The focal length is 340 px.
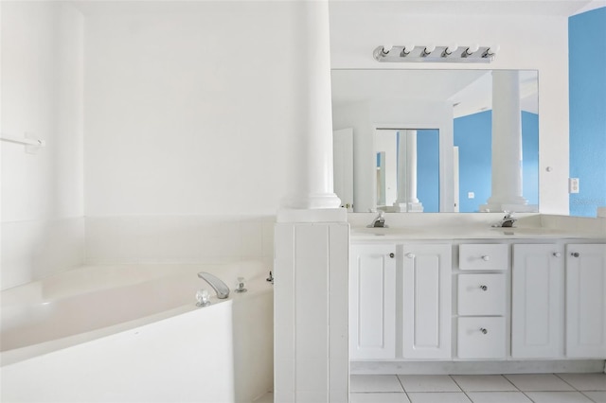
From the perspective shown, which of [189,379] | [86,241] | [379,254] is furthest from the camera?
[86,241]

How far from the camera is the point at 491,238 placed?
5.96 feet

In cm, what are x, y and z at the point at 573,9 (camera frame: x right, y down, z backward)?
(191, -135, -242)

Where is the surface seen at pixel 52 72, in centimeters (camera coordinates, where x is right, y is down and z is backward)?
(-157, -81, -215)

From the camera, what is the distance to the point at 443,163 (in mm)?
2445

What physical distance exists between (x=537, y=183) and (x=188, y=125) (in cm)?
254

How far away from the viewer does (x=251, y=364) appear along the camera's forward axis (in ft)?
5.28

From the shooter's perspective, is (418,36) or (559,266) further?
(418,36)

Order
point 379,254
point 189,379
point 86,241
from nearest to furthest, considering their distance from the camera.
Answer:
point 189,379
point 379,254
point 86,241

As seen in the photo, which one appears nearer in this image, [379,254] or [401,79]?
[379,254]

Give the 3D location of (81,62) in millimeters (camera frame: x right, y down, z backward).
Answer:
(-1555, -975, -2410)

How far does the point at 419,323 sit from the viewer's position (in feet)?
5.94

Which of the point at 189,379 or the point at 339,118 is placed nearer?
the point at 189,379

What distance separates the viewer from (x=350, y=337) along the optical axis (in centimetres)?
182

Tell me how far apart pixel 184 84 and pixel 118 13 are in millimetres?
680

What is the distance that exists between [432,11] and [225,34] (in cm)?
149

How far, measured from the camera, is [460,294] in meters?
1.82

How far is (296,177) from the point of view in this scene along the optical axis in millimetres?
1646

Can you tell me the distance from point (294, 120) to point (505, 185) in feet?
5.67

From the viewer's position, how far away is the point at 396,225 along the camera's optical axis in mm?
2441

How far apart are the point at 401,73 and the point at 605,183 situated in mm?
1633

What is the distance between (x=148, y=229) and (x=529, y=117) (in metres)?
2.85

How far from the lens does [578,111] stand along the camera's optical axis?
248 centimetres
